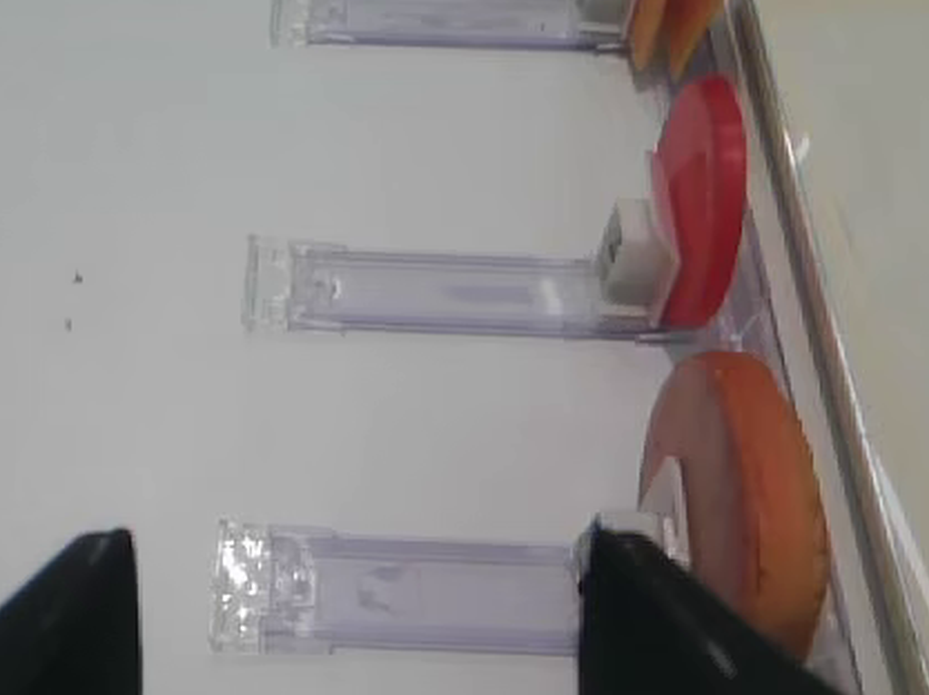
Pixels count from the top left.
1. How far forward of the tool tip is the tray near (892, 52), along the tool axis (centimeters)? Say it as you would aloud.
thirty-eight centimetres
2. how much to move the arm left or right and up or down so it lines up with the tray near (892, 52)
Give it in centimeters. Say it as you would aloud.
right twenty-three centimetres; up one centimetre
